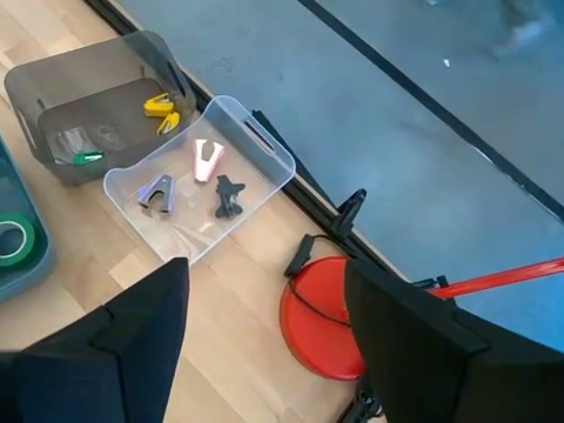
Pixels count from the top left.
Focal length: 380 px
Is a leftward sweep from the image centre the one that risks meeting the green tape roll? yes
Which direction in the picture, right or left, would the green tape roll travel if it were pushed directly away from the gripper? left
